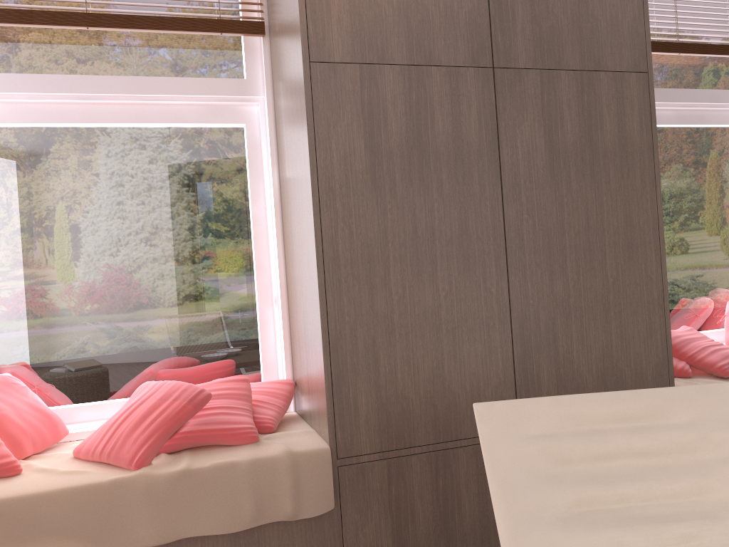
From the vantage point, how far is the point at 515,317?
2.29 meters

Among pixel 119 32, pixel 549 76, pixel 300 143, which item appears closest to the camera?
pixel 300 143

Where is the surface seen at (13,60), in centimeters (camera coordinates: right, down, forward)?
(-135, -82, 243)

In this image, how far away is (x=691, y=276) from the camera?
342cm

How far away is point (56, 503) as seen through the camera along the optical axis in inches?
71.7

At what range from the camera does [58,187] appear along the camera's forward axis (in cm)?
252

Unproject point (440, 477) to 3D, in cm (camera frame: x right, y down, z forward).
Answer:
(26, 71, 219)

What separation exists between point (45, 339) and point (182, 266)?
60 cm

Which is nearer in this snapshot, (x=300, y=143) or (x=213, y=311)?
(x=300, y=143)

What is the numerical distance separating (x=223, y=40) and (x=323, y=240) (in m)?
1.14

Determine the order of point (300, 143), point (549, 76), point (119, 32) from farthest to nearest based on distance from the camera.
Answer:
1. point (119, 32)
2. point (549, 76)
3. point (300, 143)

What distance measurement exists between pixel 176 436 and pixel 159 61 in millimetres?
1505

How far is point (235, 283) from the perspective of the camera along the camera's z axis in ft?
8.90

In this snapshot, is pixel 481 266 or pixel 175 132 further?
pixel 175 132

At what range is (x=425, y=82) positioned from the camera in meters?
2.21

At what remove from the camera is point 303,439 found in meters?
2.18

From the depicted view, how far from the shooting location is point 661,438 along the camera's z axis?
1.48 meters

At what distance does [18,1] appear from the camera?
7.99ft

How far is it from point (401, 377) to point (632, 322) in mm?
966

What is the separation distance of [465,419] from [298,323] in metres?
0.73

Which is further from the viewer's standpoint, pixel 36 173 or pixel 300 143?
pixel 36 173

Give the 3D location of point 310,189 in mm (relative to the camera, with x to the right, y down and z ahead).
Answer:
(-178, -279, 2091)

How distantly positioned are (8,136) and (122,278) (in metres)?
0.70
